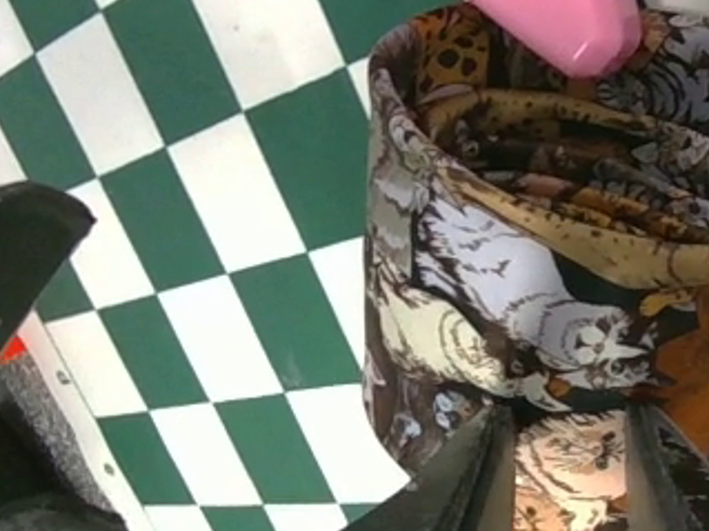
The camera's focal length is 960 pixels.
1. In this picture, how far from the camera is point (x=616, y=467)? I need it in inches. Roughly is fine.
Maybe 6 inches.
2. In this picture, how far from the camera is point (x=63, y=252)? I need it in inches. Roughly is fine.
Maybe 8 inches.
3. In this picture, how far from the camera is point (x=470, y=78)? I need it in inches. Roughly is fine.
Maybe 7 inches.
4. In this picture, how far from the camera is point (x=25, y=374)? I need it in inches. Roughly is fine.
Maybe 15 inches.
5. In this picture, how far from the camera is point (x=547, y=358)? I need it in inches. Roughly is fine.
Maybe 5 inches.
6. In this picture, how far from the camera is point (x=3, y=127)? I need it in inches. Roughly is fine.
Maybe 13 inches.
